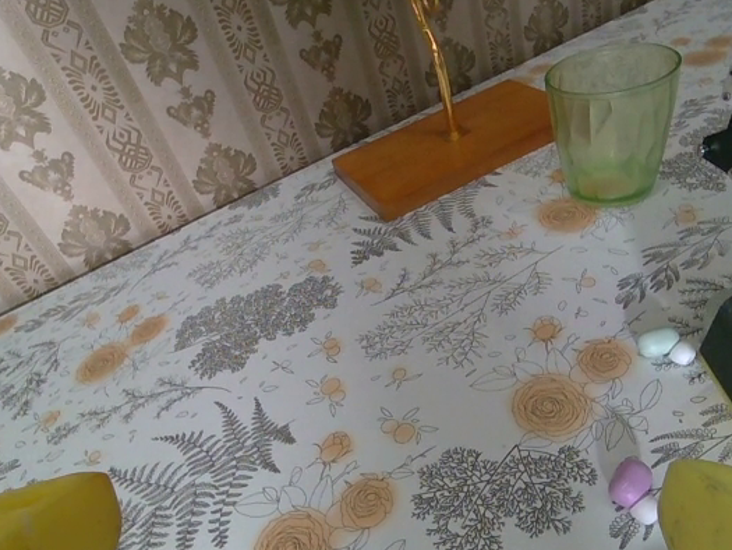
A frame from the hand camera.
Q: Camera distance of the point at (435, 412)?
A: 0.29 m
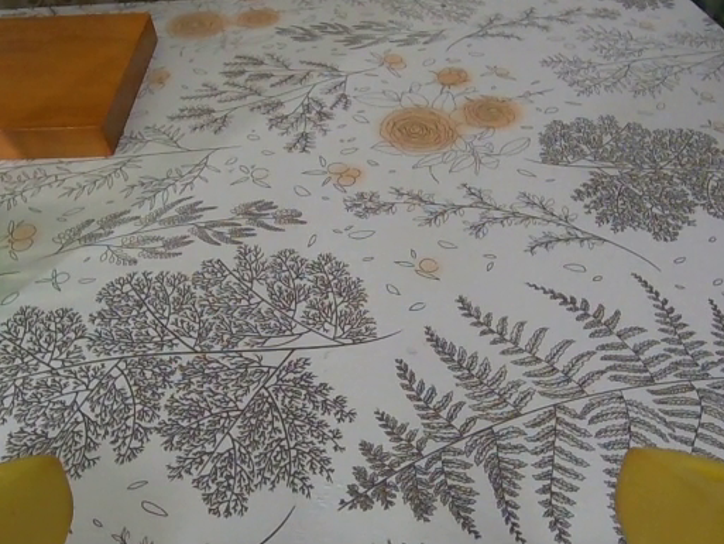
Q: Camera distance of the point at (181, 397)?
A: 0.18 m
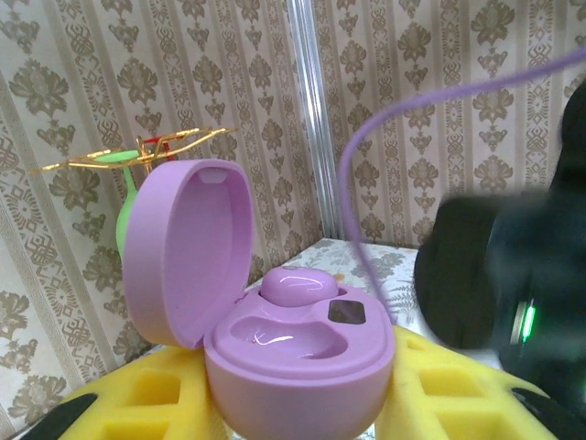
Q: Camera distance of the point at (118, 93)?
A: 0.56 m
